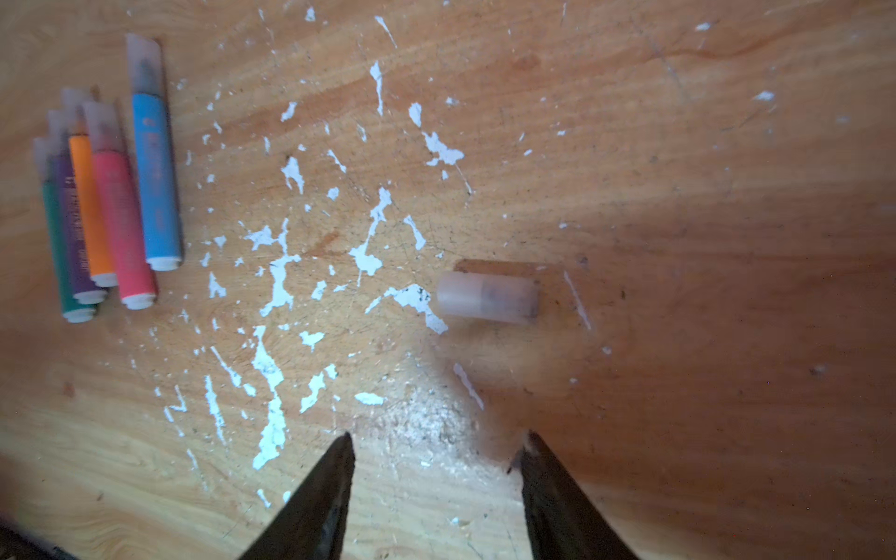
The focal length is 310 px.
Prompt: gripper close to the translucent pen cap @ column 144, row 51: should it move right or left to back off?
Response: Right

Prompt: Relative to the pink pen @ column 110, row 160, how far left/right, up/down and forward/back is the translucent pen cap @ column 144, row 51, using the camera's directions?
Response: Right by 3.1cm, up by 6.0cm and back by 1.0cm

